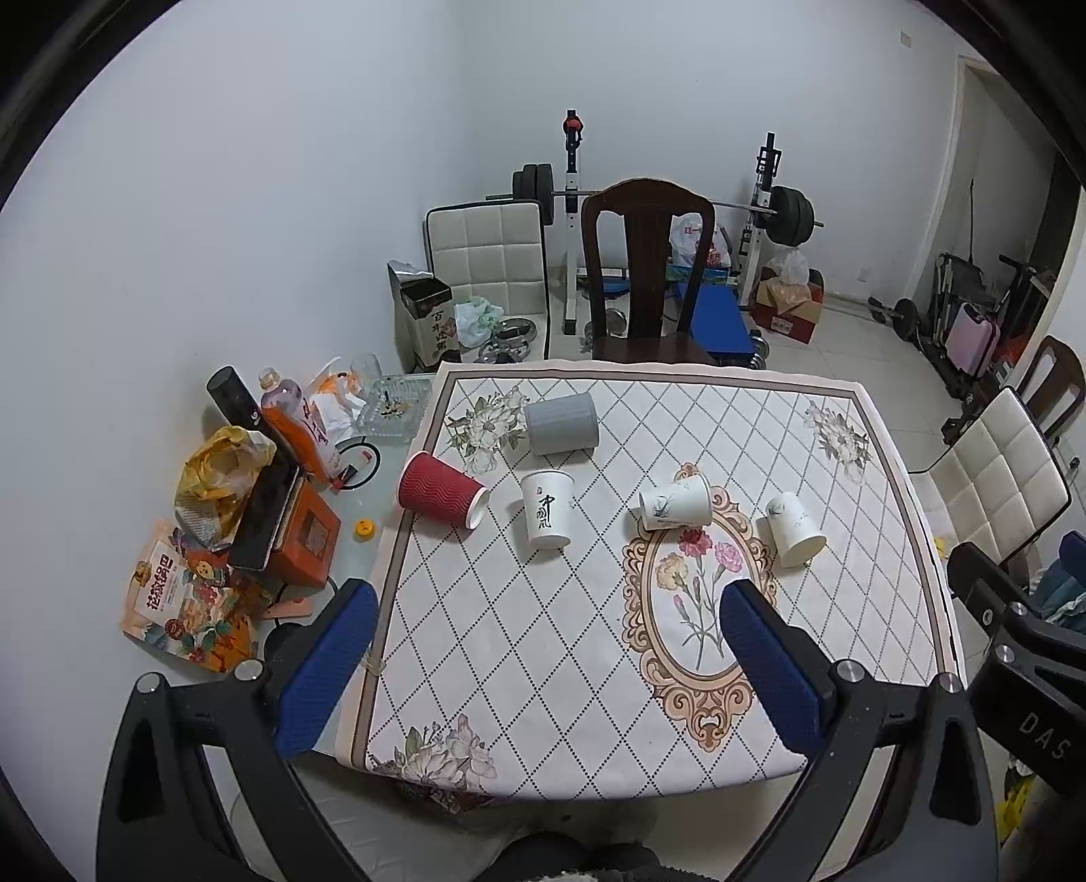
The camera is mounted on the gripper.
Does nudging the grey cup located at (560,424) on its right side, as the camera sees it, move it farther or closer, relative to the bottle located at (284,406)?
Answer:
closer
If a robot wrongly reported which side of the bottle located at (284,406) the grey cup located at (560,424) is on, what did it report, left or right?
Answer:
left
